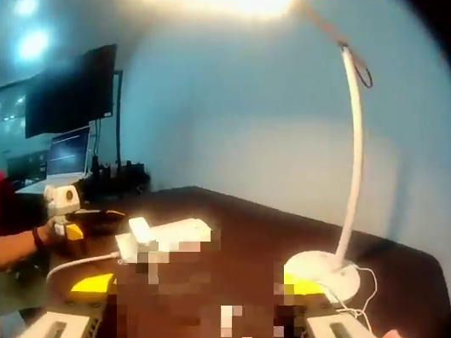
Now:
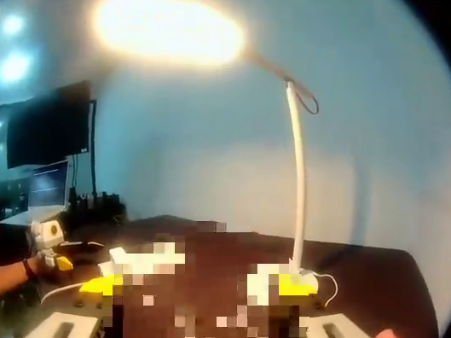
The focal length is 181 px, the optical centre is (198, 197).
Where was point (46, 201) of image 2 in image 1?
[65, 168]
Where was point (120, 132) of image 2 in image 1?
[147, 101]
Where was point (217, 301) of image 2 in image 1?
[253, 290]
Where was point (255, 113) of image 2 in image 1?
[296, 84]
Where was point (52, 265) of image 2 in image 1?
[61, 233]
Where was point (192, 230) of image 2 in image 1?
[220, 203]
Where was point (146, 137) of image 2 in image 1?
[175, 105]
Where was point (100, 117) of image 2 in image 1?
[126, 87]
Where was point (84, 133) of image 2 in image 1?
[109, 98]
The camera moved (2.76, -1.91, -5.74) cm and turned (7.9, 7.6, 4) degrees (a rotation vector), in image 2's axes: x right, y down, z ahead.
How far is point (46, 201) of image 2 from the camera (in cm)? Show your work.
Match in image 1: (65, 168)
Lens distortion: too large to triangulate
Depth by eye ≈ 67.2 cm
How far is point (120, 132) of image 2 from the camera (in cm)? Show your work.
Match in image 1: (147, 101)
Lens distortion: too large to triangulate
Depth by eye ≈ 148.1 cm
